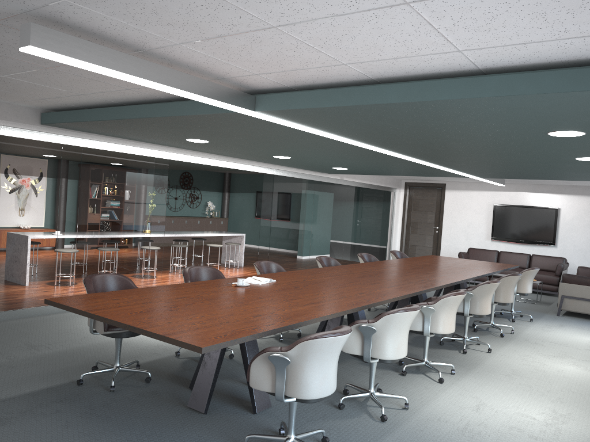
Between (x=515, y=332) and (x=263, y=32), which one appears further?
(x=515, y=332)

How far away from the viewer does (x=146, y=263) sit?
21.8 ft

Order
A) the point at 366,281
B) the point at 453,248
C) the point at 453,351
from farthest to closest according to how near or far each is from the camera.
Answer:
the point at 453,248, the point at 453,351, the point at 366,281

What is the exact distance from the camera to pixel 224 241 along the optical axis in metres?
11.1

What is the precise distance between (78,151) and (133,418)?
3.59 m

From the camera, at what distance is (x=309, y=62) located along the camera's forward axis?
9.33 feet

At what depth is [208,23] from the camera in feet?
7.63

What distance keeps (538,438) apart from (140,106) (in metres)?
3.89

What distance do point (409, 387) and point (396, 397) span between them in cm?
52

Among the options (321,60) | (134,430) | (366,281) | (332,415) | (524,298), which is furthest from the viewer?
(524,298)

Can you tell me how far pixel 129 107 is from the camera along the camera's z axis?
443 cm

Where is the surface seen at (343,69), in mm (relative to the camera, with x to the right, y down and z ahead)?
(280, -872, 2936)

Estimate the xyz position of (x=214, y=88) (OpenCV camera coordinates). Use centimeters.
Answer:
(-52, -85, 328)

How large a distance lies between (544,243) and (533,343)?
18.6 ft

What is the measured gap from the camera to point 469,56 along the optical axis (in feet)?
8.34

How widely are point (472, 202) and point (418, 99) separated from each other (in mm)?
9512

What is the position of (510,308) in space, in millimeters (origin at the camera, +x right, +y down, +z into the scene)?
(3389, 1380, 8025)

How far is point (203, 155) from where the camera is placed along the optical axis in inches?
284

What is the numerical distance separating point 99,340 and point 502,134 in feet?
12.9

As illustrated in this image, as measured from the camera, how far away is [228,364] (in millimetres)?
4352

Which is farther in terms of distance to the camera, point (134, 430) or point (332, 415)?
point (332, 415)

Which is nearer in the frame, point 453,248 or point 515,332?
point 515,332

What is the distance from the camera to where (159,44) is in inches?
106
